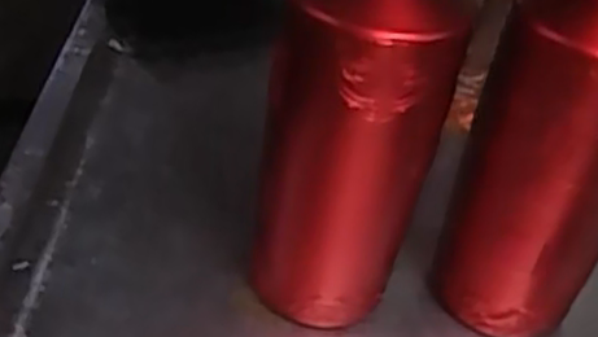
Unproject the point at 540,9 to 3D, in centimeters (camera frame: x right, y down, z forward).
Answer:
(11.5, -7.7, 44.7)

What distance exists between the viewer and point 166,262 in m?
0.51

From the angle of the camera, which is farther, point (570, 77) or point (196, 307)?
point (196, 307)

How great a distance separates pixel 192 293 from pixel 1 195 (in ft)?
0.42

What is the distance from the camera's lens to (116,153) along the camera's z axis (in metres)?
0.60

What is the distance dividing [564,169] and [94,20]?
0.41 m

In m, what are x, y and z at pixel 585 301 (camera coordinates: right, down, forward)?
(0.165, 0.076, 0.554)

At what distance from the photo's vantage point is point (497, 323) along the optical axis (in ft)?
1.67

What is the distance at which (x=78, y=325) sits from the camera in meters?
0.46

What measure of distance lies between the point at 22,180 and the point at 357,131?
0.23 meters

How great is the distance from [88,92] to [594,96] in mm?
347

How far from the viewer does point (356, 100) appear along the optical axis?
1.314 feet

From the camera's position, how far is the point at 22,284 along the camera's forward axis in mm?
475

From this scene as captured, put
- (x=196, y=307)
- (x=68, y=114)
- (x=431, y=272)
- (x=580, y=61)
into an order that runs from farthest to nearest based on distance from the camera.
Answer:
(x=68, y=114) → (x=431, y=272) → (x=196, y=307) → (x=580, y=61)

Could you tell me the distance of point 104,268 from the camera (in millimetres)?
498

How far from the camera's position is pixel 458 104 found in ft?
2.35

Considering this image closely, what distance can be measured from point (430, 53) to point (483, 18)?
0.34 meters

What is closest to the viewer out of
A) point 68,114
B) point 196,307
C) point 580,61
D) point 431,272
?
point 580,61

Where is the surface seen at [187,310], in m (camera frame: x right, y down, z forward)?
(-0.059, 0.075, 0.481)

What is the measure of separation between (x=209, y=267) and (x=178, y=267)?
0.02 meters

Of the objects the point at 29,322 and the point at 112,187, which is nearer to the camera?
the point at 29,322

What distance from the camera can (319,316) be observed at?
1.623 feet

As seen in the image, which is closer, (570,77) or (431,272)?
(570,77)
